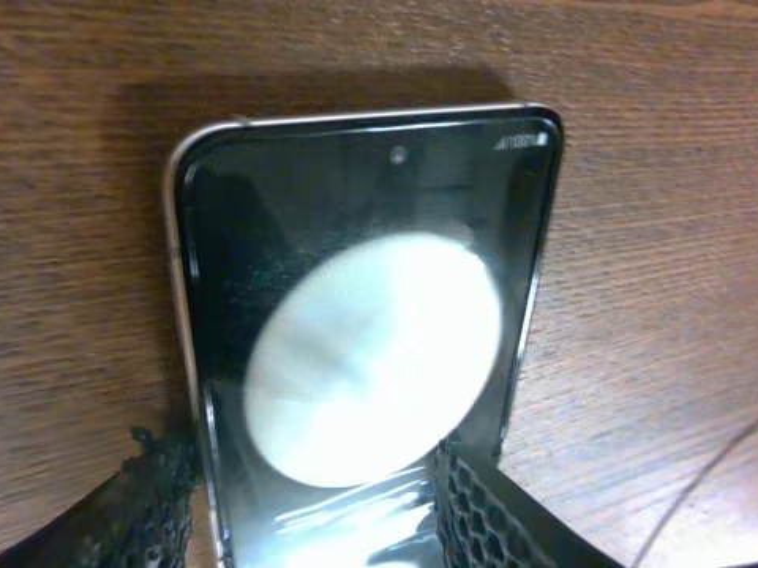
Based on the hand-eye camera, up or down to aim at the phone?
That's a move up.
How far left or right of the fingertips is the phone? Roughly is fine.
About 3 mm left.
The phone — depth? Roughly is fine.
Estimated at 72 mm.
